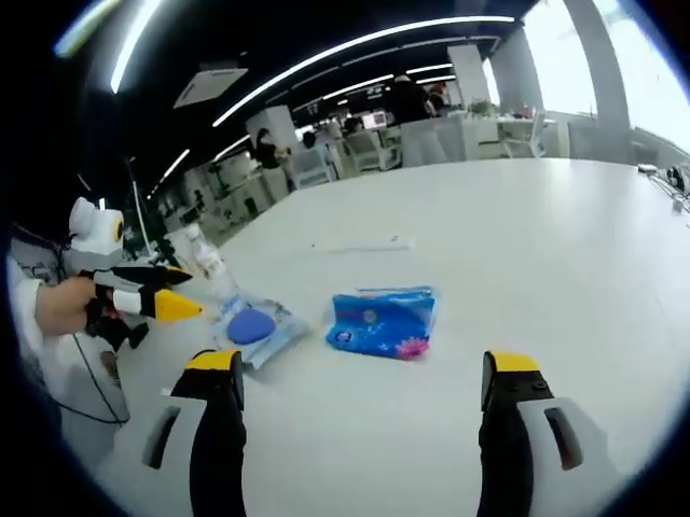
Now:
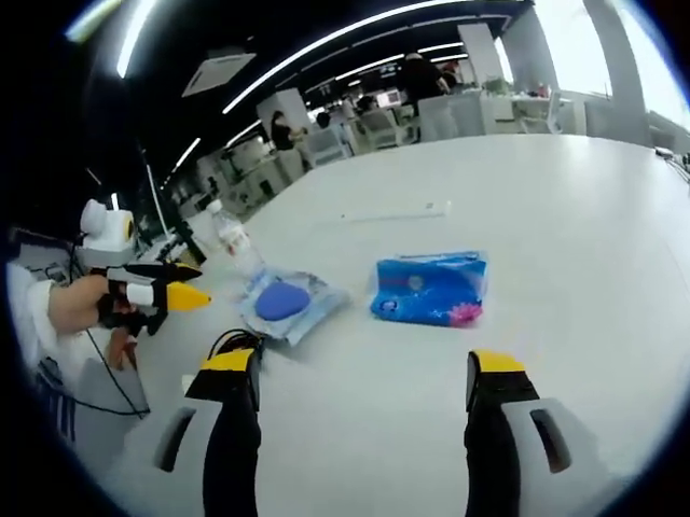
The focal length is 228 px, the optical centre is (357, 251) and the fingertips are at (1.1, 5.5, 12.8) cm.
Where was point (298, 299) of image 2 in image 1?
[265, 326]
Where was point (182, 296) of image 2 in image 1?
[170, 305]
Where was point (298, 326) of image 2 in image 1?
[261, 352]
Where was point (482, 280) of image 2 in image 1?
[431, 316]
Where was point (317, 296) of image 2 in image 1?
[281, 324]
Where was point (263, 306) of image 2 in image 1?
[234, 330]
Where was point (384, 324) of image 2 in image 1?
[339, 354]
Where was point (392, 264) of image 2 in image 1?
[348, 299]
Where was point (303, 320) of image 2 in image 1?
[266, 346]
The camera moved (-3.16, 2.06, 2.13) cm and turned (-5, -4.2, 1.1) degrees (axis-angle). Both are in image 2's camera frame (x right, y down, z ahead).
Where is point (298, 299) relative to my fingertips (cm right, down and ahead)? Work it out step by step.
Same point in image 1: (265, 326)
Lens distortion: too large to triangulate
Depth ~ 31.0 cm
Right of the camera ~ -8.4 cm
Down from the camera ~ 6.9 cm
From the fingertips = (right, down, depth) - fingertips = (-8.4, 6.9, 31.0) - (1.1, 5.5, 12.8) = (-9.5, 1.4, 18.2) cm
Would the fingertips close on that exact spot? no
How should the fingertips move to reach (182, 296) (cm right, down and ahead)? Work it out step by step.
Same point in image 1: (170, 305)
Lens distortion: too large to triangulate
Depth ~ 17.9 cm
Right of the camera ~ -17.9 cm
Down from the camera ~ 4.7 cm
From the fingertips = (right, down, depth) - fingertips = (-17.9, 4.7, 17.9) - (1.1, 5.5, 12.8) = (-19.0, -0.8, 5.1) cm
Would the fingertips close on that exact spot? no
